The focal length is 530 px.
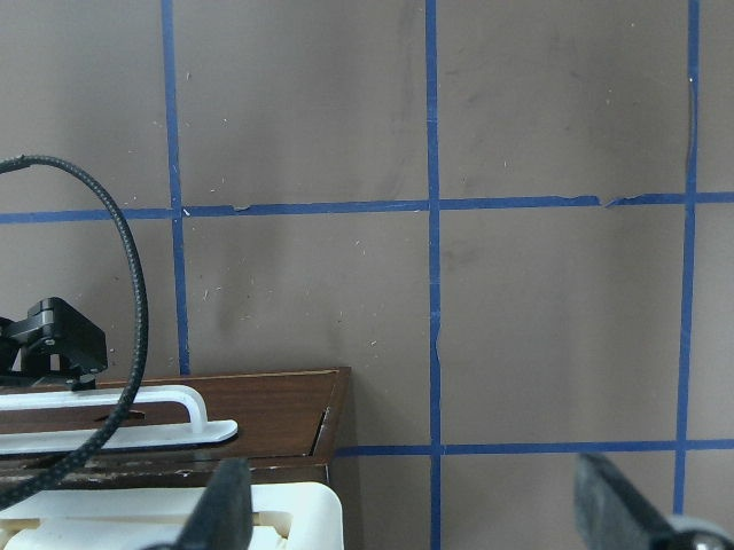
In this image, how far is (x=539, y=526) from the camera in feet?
1.726

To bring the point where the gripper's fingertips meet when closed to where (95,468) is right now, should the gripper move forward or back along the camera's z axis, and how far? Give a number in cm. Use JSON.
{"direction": "forward", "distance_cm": 15.8}

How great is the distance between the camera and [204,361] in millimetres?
518

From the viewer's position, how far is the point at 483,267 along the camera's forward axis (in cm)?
50.2

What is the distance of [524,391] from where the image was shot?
1.684 ft

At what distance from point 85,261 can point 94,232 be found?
0.030 metres

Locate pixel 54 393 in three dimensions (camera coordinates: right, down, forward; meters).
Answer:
(-0.229, 0.085, 0.387)

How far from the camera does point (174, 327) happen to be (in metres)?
0.515

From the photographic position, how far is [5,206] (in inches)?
19.99

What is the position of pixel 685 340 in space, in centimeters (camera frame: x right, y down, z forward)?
(30.1, 6.1, 50.4)

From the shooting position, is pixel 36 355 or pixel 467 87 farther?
pixel 467 87

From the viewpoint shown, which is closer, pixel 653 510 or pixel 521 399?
pixel 653 510

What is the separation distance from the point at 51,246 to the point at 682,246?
0.599 meters

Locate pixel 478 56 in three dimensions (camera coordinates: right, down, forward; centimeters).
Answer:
(10.0, -20.0, 48.3)

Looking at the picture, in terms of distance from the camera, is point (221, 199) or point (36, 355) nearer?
point (36, 355)

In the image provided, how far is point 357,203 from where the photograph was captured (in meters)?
0.499

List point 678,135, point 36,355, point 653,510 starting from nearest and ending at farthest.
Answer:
point 653,510 < point 36,355 < point 678,135

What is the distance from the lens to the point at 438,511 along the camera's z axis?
527 mm

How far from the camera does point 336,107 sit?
1.609ft

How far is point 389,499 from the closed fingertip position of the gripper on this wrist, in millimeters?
401

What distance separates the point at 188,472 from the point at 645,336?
0.420 metres

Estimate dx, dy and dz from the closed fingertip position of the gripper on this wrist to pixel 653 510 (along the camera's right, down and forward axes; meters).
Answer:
(0.049, -0.007, -0.046)

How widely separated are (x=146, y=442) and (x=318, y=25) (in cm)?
37.9

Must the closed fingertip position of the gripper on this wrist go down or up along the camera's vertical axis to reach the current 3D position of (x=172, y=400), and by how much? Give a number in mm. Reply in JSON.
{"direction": "down", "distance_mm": 32}

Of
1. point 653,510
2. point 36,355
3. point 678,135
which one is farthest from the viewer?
point 678,135

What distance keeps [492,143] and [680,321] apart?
9.65 inches

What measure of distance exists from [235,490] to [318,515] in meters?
0.184
